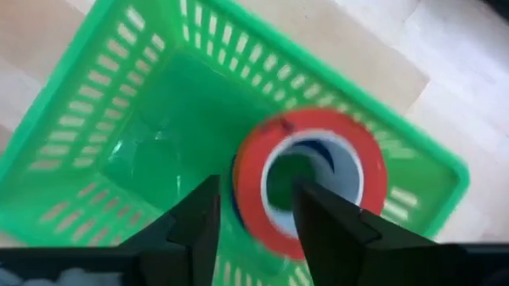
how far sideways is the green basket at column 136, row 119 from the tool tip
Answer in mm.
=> left: 65 mm
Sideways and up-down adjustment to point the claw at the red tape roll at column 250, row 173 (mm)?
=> left: 5 mm, then up: 7 mm
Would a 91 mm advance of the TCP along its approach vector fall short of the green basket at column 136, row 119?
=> no
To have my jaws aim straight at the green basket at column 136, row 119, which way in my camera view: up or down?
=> up
